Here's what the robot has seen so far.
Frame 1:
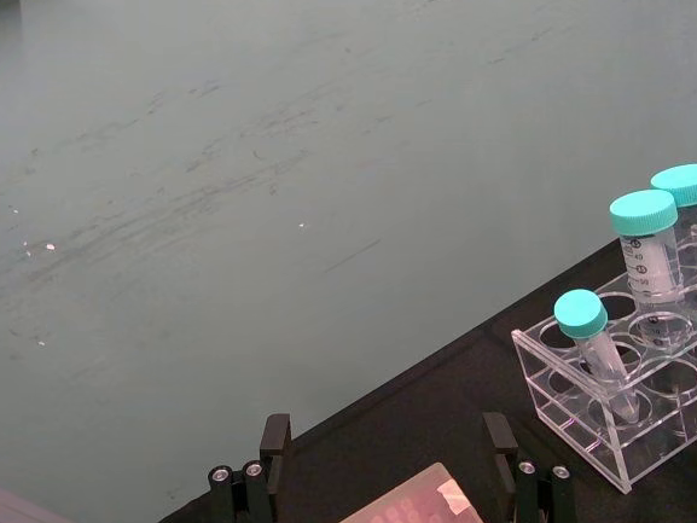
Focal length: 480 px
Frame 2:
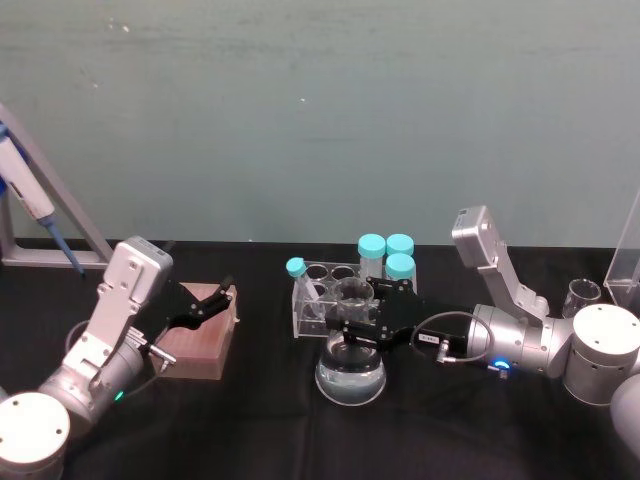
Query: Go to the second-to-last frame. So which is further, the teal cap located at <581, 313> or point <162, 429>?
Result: point <162, 429>
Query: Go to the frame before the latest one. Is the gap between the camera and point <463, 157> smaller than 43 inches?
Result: yes
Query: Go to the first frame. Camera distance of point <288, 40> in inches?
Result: 26.2 inches
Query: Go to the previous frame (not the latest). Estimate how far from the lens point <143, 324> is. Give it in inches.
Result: 27.3 inches
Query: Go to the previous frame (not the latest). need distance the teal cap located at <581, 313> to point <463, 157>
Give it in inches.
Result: 21.1 inches
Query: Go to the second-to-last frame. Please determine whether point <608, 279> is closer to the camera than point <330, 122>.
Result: yes
